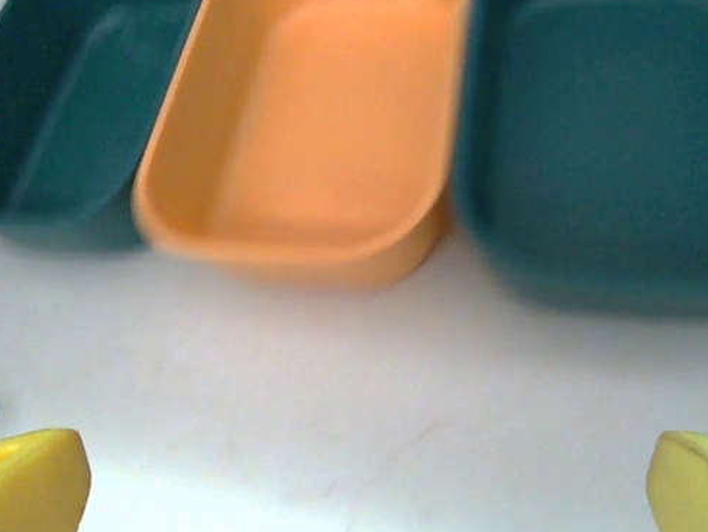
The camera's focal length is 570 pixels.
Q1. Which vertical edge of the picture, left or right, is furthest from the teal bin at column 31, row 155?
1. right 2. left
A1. 1

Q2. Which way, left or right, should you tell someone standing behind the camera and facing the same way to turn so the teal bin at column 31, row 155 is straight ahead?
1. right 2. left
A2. 2

